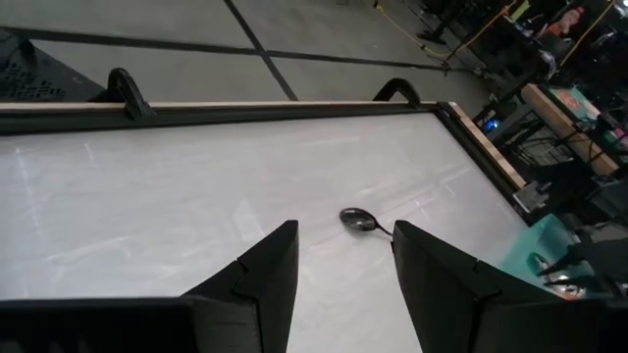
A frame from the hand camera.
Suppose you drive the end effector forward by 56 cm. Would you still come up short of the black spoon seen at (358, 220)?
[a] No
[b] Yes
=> a
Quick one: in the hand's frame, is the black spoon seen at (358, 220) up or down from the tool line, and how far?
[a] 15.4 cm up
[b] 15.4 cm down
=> b
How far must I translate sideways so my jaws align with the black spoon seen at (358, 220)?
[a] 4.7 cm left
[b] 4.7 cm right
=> b
